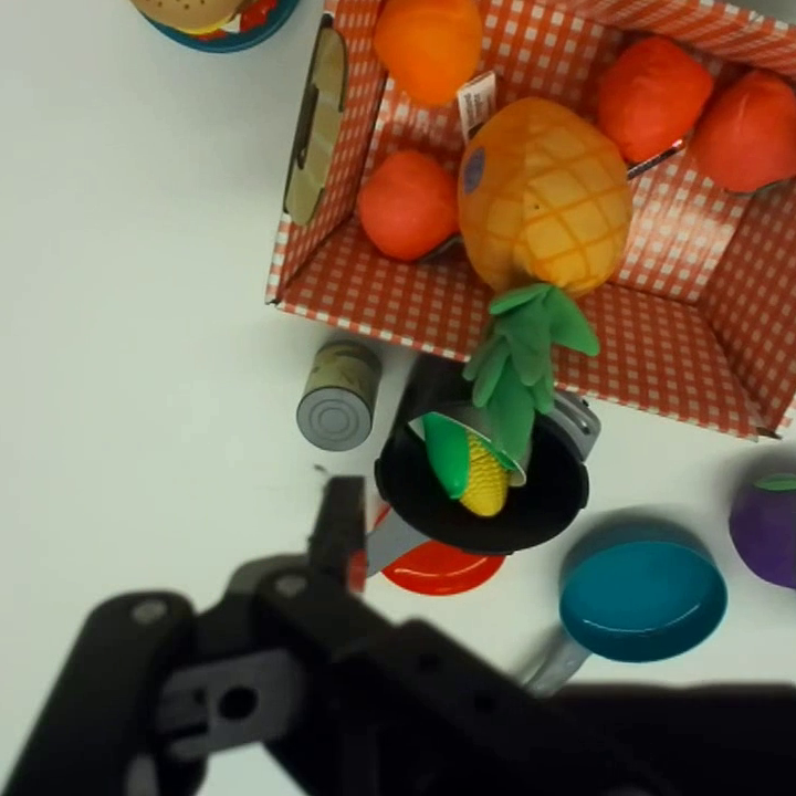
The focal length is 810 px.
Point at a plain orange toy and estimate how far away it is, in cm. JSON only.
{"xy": [746, 145], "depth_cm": 38.6}
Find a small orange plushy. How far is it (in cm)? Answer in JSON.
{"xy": [427, 37], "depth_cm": 36.5}
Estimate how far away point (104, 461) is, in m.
0.552
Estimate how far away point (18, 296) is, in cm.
49.3
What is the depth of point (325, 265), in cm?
41.4
